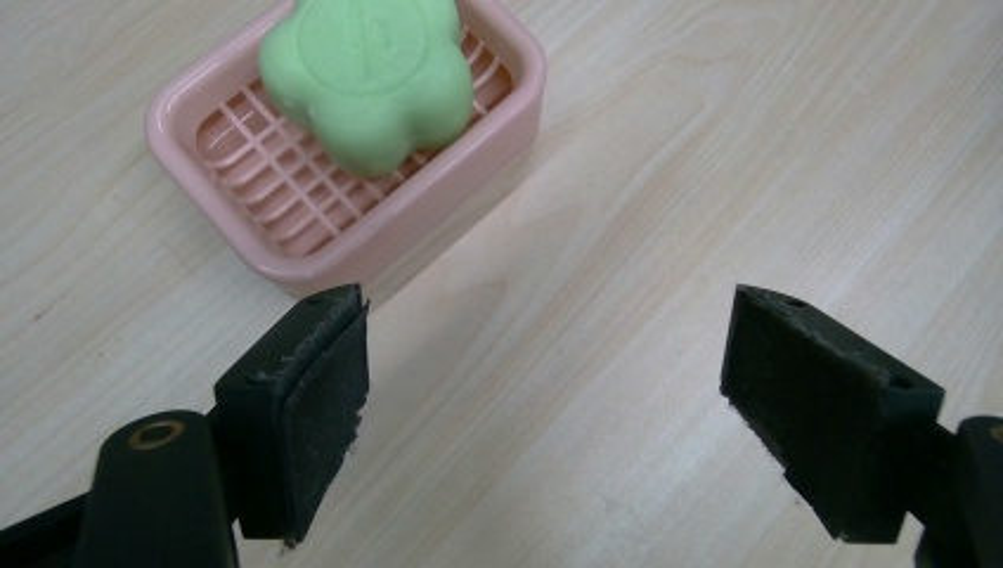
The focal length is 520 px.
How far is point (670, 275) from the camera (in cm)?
19.7
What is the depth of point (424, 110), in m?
0.153
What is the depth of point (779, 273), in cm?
20.0
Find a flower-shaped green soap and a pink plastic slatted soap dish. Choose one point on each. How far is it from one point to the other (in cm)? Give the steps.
Flower-shaped green soap: at (363, 74), depth ≈ 14.9 cm
Pink plastic slatted soap dish: at (495, 131), depth ≈ 17.0 cm
Offset in the image plane ≈ 4.0 cm
Depth offset = 17.0 - 14.9 = 2.1 cm
Total distance = √(offset in the image plane² + depth offset²) = √(4.0² + 2.1²) = 4.5 cm
